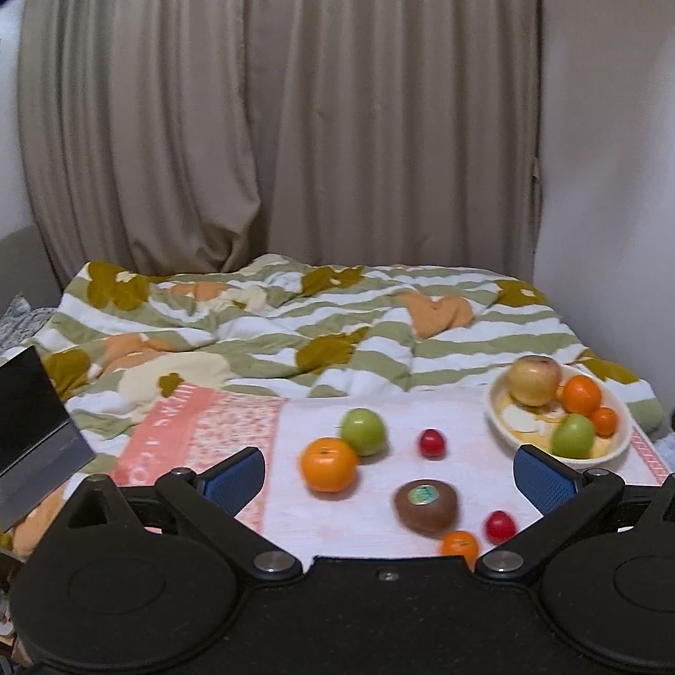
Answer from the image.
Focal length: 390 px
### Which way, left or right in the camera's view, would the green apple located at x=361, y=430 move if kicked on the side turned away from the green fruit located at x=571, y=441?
Right

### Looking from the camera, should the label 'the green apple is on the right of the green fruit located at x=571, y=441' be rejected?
Yes

